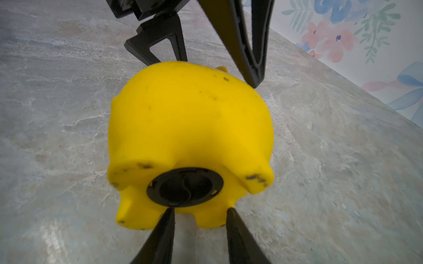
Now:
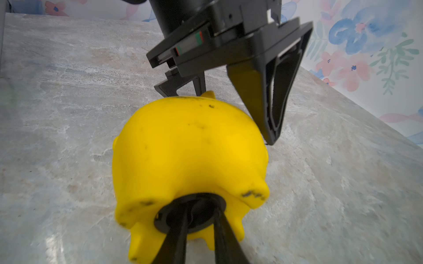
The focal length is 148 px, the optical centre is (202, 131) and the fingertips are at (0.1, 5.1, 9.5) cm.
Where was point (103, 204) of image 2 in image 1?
[76, 171]
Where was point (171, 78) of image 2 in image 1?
[141, 32]
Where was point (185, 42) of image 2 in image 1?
out of view
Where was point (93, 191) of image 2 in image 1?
[65, 159]
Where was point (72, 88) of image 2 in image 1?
[37, 61]
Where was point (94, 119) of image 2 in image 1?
[64, 91]
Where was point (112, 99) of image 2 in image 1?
[83, 72]
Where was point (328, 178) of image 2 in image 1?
[308, 141]
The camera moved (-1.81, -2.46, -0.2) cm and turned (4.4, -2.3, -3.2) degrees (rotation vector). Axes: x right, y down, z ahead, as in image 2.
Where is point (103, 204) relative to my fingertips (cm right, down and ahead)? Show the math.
Match in image 1: (76, 171)
Lens distortion: small, but non-square pixels can throw off triangulation
Estimated depth: about 13.3 cm
Right of the camera: about -8.8 cm
Down from the camera: about 6.1 cm
Offset = (right, down, depth) - fingertips = (-8.8, 6.1, 13.3) - (0.1, 5.1, 9.5) = (-8.9, 1.0, 3.8) cm
Between the fingers? no
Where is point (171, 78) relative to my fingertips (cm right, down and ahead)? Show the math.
Match in image 1: (141, 32)
Lens distortion: small, but non-square pixels can throw off triangulation
Estimated depth: about 16.6 cm
Right of the camera: about -3.5 cm
Down from the camera: about -5.6 cm
Offset = (right, down, depth) - fingertips = (-3.5, -5.6, 16.6) - (0.1, 5.1, 9.5) = (-3.6, -10.7, 7.1) cm
Between the fingers? no
